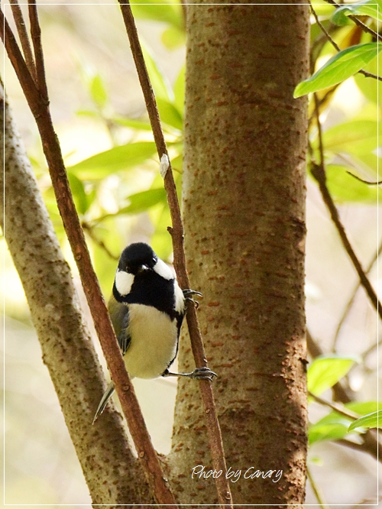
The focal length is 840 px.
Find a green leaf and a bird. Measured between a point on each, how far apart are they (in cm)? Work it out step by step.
Green leaf: pixel (114, 160), depth ≈ 60.7 cm
Bird: pixel (148, 317), depth ≈ 56.1 cm
Gap in the image plane ≈ 11.4 cm
Depth gap = 60.7 - 56.1 = 4.6 cm
Straight-line distance = sqrt(gap in the image plane^2 + depth gap^2) = sqrt(11.4^2 + 4.6^2) = 12.3 cm
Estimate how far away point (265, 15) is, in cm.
52.8
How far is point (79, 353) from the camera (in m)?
0.476
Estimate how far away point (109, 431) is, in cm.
46.8
